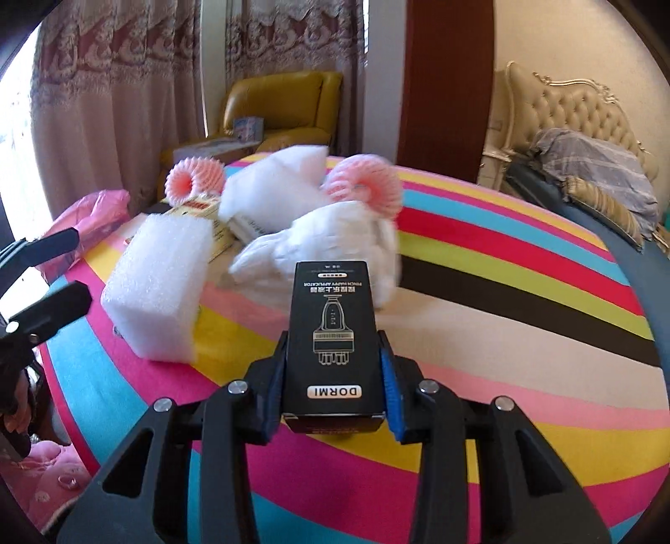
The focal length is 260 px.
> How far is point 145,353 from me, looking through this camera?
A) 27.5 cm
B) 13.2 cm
B
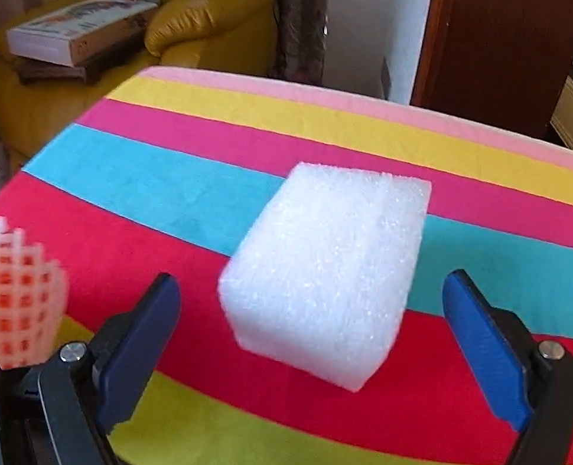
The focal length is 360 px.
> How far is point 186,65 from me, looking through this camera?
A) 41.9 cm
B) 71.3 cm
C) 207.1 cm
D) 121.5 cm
B
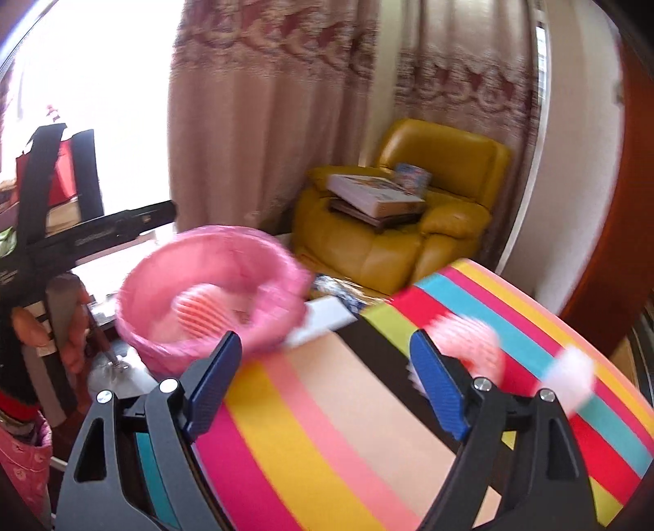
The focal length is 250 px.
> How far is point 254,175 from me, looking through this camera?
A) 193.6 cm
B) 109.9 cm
B
